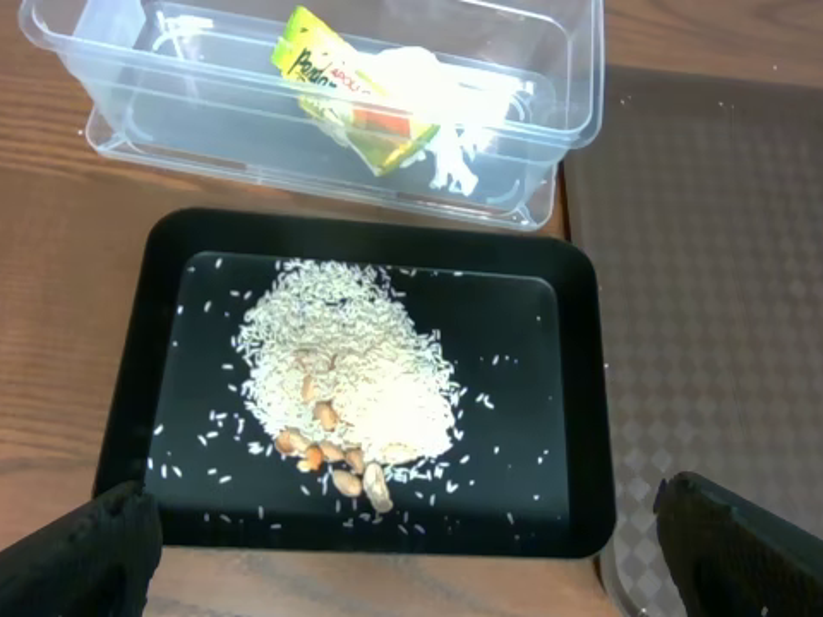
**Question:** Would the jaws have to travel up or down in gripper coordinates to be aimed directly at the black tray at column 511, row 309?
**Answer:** down

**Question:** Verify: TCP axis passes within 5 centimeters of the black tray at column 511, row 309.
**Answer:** no

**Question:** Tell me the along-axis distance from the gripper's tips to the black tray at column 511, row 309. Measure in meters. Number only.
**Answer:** 0.264

